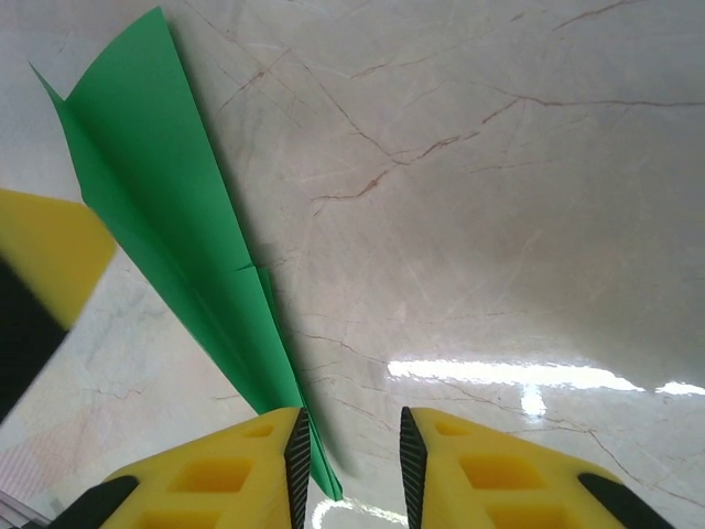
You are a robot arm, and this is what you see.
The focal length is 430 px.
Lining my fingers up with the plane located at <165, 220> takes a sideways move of 8.0 centimeters left.
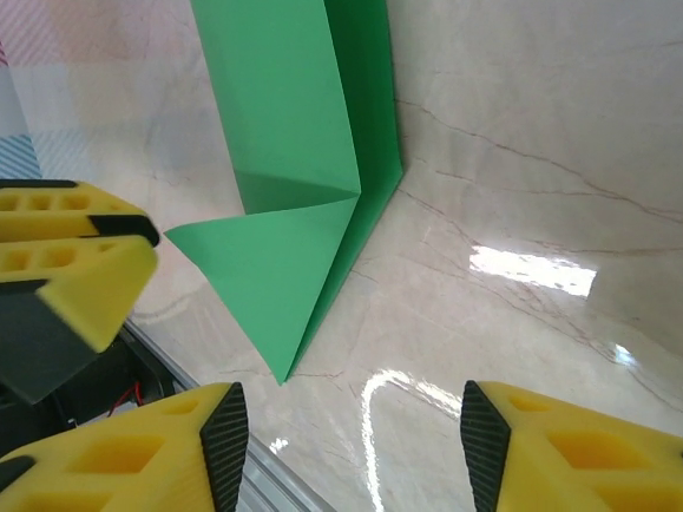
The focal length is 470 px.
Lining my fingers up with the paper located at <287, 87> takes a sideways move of 2.0 centimeters left.
